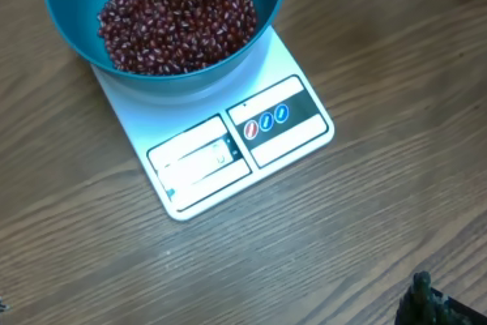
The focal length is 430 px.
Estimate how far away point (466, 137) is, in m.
0.357
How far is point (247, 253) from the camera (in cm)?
33.7
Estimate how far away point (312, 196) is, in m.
0.348
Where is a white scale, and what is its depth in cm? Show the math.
Location: (219, 133)
Edge pixels: (134, 146), (295, 63)
Apparent size = √((295 − 134)² + (146 − 63)²) = 181 px
Physical size ≈ 15.1 cm
Distance from the camera = focal length × physical size ÷ apparent size = 430 × 15.1 ÷ 181 = 35.9 cm
